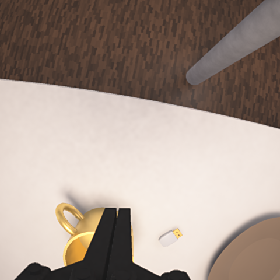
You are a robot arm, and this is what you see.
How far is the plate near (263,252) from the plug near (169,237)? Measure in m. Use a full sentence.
The plate near (263,252) and the plug near (169,237) sit about 0.18 m from each other.
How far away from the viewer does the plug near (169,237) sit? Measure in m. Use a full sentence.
Measured from the camera, the plug near (169,237) is 0.31 m away.
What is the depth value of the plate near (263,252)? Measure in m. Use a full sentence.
The z-distance from the camera to the plate near (263,252) is 0.32 m.
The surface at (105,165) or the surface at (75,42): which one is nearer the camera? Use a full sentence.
Of the surface at (105,165) and the surface at (75,42), the lower depth value goes to the surface at (105,165).
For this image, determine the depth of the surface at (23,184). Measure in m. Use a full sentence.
The surface at (23,184) is at a depth of 0.30 m.
